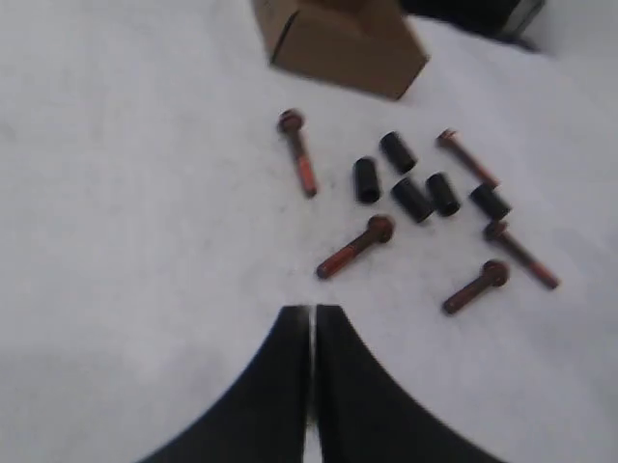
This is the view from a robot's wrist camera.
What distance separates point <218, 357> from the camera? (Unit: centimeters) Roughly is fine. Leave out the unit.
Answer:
22
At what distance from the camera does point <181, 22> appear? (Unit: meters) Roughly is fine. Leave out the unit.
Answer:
0.39
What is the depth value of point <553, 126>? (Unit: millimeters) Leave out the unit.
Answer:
628
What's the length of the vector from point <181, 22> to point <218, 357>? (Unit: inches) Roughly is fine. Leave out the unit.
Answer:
11
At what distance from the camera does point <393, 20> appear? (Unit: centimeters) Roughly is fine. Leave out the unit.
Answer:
50
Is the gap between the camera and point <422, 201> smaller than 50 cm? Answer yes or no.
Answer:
yes
